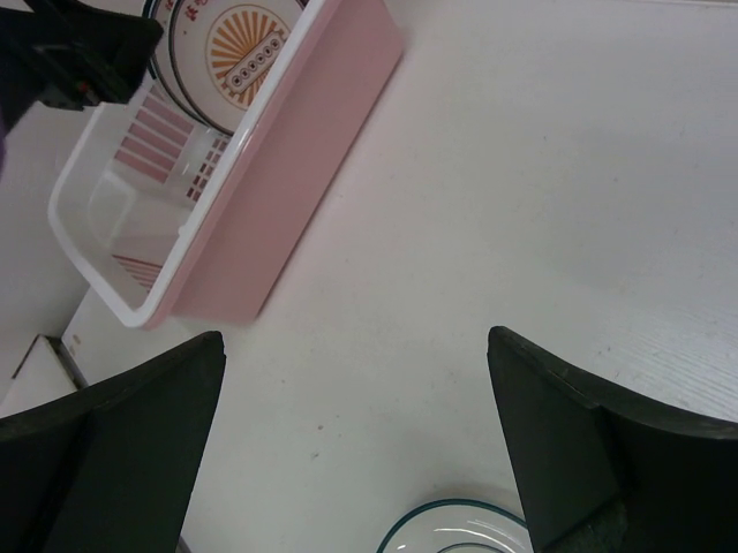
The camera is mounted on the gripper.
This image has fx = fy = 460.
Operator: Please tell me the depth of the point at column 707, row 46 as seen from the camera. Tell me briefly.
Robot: That's 36.0 cm.
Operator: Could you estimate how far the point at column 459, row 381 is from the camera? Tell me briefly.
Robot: Approximately 39.1 cm.
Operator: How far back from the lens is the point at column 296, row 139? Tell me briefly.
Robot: Roughly 44.8 cm from the viewpoint.
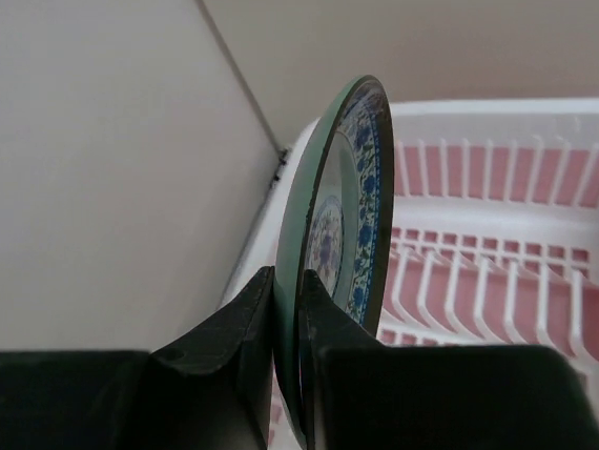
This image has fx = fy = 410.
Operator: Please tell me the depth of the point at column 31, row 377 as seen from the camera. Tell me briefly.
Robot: That's 3.2 cm.
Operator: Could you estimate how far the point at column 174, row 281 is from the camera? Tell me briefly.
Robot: Approximately 48.3 cm.
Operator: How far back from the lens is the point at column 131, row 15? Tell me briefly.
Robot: Roughly 38.6 cm from the viewpoint.
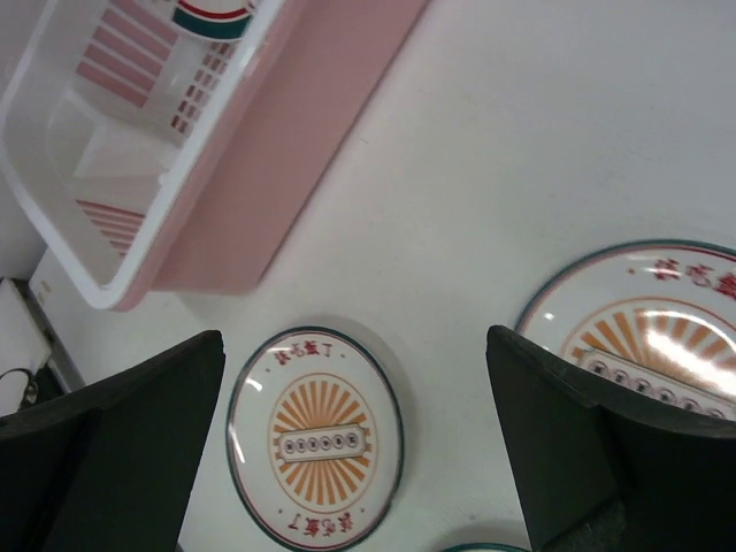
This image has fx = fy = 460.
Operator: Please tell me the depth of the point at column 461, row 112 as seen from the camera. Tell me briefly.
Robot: That's 36.7 cm.
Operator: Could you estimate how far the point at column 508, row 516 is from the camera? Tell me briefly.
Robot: Approximately 30.1 cm.
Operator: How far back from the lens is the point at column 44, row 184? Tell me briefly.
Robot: Roughly 41.7 cm from the viewpoint.
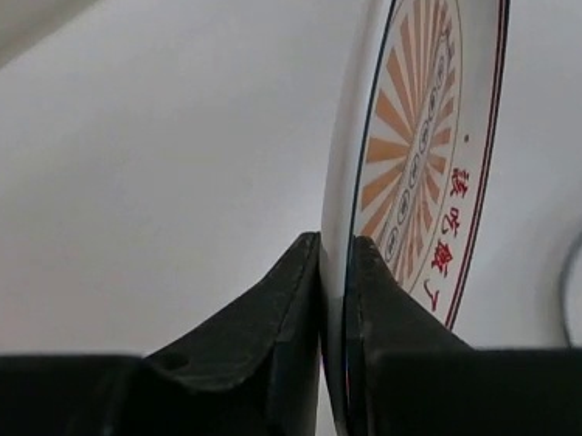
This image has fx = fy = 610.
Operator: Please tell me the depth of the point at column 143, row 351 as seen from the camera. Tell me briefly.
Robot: That's 43.6 cm.
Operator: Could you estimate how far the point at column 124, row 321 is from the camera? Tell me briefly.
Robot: Approximately 44.3 cm.
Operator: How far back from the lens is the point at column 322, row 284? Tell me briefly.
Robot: Roughly 11.8 cm from the viewpoint.
